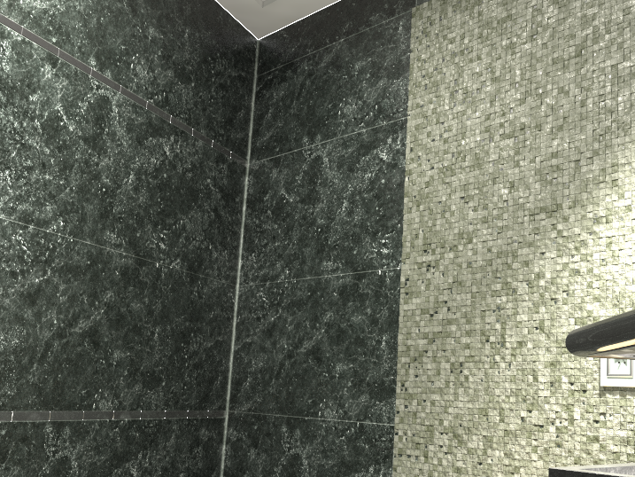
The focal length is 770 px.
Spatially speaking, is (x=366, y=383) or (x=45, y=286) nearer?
(x=45, y=286)

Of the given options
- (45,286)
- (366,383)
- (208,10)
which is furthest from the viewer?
(208,10)

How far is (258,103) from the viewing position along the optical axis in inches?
144

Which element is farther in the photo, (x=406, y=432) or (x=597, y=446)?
(x=406, y=432)

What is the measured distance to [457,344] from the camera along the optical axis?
2463 mm

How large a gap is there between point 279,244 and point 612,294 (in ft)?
5.30

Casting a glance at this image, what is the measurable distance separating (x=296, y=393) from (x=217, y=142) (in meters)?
1.13

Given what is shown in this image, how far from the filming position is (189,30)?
3251 millimetres

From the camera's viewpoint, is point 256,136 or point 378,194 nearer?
point 378,194

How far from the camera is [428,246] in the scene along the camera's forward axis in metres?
2.65

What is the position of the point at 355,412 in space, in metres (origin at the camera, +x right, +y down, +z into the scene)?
(0.14, 0.63, 2.79)

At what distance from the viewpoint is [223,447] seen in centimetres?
340

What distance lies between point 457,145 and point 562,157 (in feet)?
1.45

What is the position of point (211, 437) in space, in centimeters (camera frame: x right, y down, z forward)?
(-44, 84, 331)

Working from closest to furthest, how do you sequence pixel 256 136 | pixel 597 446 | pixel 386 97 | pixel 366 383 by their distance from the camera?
pixel 597 446 → pixel 366 383 → pixel 386 97 → pixel 256 136

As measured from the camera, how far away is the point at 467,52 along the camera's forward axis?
105 inches

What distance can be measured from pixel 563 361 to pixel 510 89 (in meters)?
0.90

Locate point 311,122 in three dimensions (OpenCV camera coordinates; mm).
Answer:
(-20, -485, 3315)

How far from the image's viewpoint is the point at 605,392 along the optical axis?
2.02 metres

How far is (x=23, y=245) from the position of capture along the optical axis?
2432 millimetres

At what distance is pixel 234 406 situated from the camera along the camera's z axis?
3.39 meters

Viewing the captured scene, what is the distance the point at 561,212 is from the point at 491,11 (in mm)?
798

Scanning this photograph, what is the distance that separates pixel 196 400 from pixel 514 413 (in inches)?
57.3
